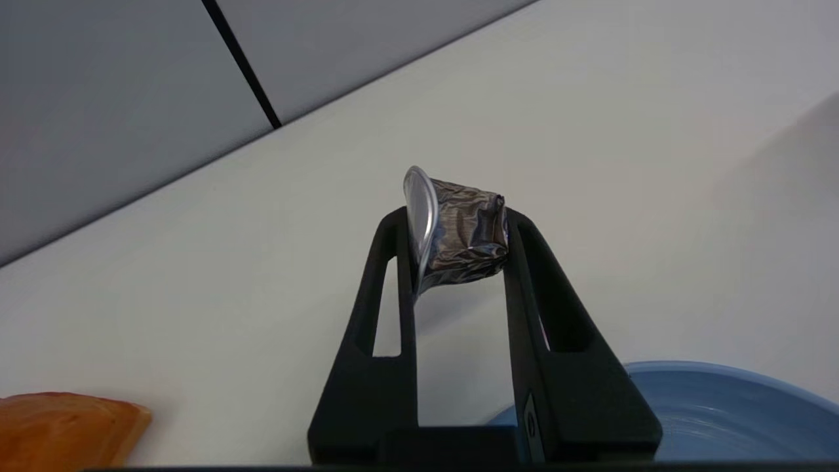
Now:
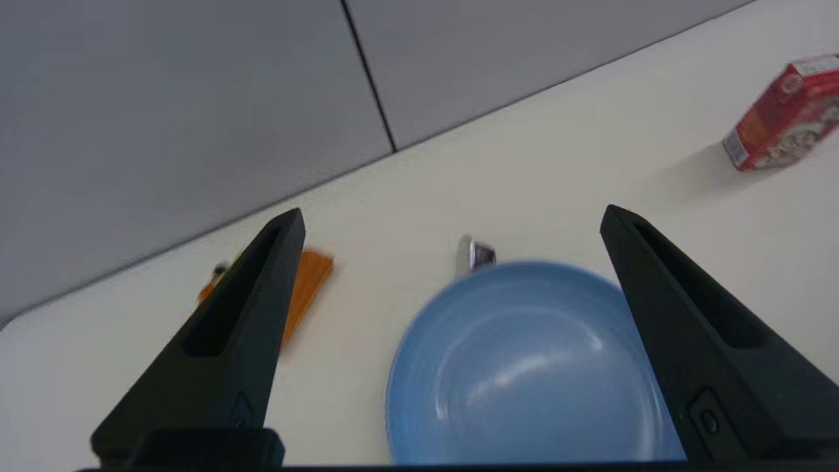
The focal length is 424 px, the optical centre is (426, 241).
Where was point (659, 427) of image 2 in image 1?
out of view
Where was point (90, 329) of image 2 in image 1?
out of view
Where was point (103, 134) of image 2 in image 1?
out of view
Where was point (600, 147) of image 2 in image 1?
[658, 99]
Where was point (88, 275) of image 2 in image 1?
out of view
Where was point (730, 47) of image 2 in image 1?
out of view
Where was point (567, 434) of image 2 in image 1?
out of view
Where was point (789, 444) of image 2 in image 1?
on the gripper
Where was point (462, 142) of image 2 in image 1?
[404, 104]
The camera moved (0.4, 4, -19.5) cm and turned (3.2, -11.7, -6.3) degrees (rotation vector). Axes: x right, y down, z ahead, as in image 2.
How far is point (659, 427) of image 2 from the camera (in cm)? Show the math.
In image 1: out of view, so can't triangulate
Estimated depth ≈ 27.4 cm
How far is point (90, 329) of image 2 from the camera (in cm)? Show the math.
In image 1: out of view, so can't triangulate
Estimated depth ≈ 37.7 cm
